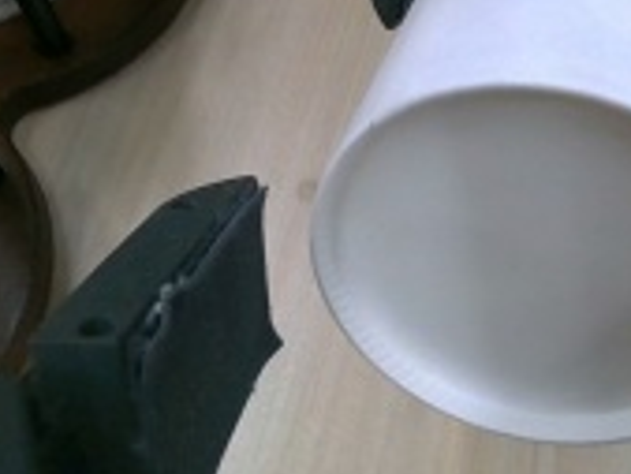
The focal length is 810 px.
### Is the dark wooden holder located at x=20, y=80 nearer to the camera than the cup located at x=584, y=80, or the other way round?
The nearer one is the cup.

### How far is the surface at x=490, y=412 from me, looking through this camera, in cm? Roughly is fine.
Estimated at 11 cm.

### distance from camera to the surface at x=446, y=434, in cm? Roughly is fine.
The camera is 18 cm from the surface at x=446, y=434.

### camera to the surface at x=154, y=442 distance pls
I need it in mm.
Looks like 71 mm.

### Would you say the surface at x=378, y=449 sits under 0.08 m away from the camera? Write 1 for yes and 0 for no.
0

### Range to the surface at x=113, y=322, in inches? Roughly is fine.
It's 3 in away.

